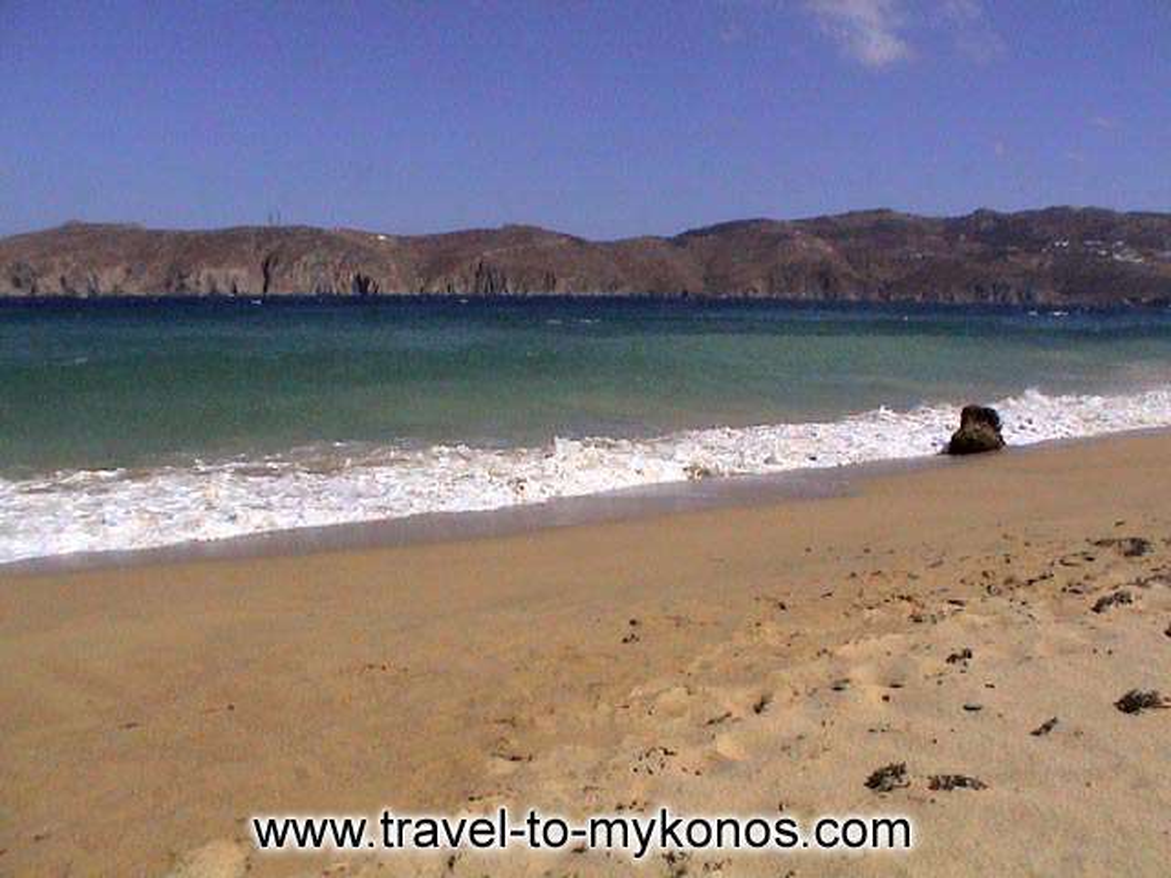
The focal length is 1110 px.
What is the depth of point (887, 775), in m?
3.471
